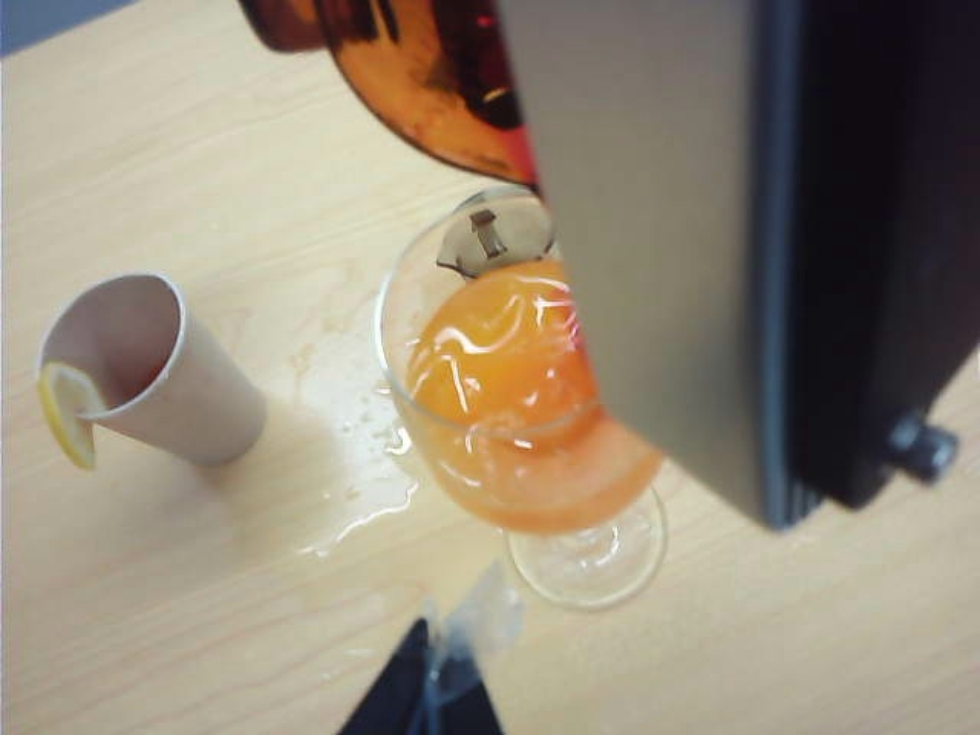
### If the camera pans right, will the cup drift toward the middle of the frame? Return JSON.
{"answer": "no"}

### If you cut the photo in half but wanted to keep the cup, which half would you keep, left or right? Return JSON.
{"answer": "left"}

